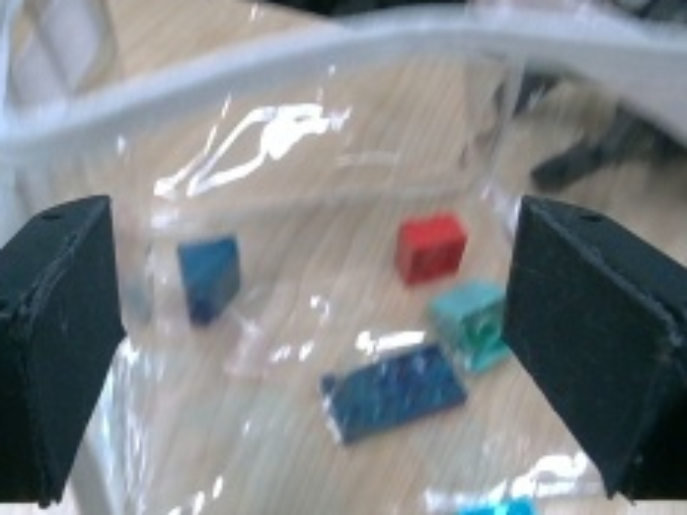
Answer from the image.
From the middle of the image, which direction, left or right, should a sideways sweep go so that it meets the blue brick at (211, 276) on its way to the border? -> Left
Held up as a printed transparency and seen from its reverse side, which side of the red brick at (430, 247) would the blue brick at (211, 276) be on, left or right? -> Right
